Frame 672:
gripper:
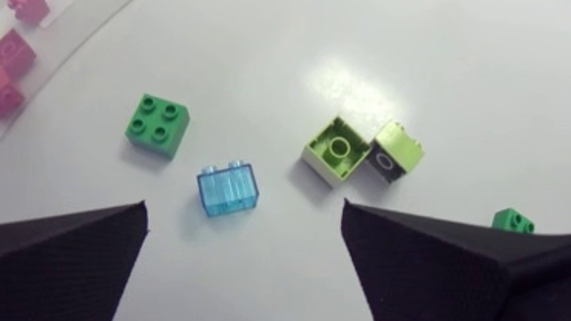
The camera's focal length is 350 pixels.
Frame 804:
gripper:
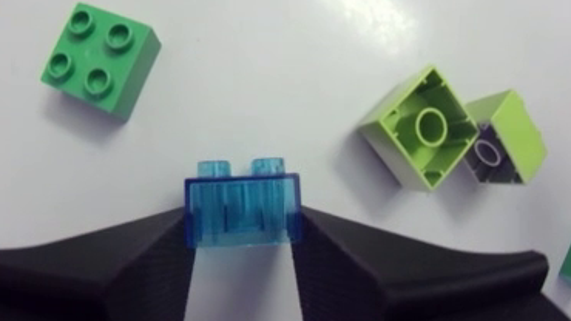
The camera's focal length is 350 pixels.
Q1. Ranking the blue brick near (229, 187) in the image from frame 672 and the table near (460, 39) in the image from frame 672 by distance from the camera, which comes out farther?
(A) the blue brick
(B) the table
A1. B

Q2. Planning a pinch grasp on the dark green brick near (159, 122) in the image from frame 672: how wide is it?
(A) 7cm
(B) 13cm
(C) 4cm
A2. C

